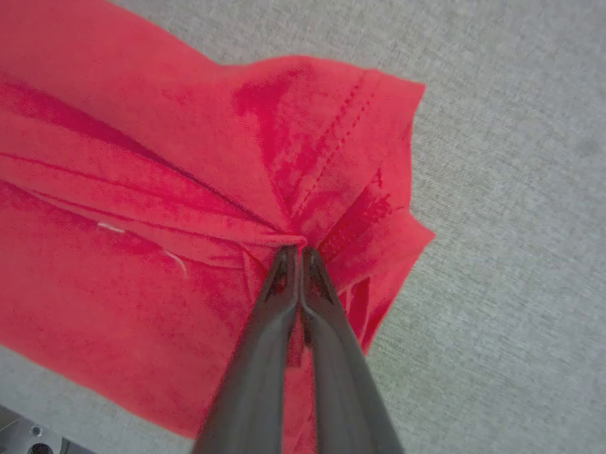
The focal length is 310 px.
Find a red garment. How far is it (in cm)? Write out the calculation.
Location: (110, 169)
Endpoints: (88, 386), (177, 39)
Size in pixels = √((177 − 88)² + (386 − 39)²) = 358 px
True size ≈ 12.4 cm
Depth = focal length × true size / size in pixels = 310 × 12.4 / 358 = 10.7 cm
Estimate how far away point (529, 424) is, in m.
0.114
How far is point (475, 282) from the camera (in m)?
0.110
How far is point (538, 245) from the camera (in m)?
0.111
